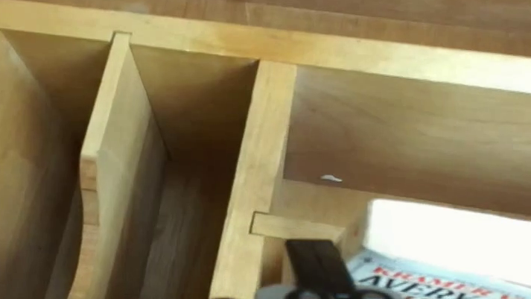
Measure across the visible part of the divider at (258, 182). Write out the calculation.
Real size ≈ 1.9 cm
Edges: (234, 177), (277, 186)
Size in the image = sqrt((277 - 234)^2 + (186 - 177)^2) = 44 px
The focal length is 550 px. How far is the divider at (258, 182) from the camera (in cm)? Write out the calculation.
Depth = focal length * real size / size in the image = 550 * 1.9 / 44 = 23.8 cm
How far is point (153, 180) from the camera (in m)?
0.351
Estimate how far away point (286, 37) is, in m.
0.252
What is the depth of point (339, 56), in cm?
24.7
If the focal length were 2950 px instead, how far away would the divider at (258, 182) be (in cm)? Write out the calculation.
Depth = focal length * real size / size in the image = 2950 * 1.9 / 44 = 127.4 cm
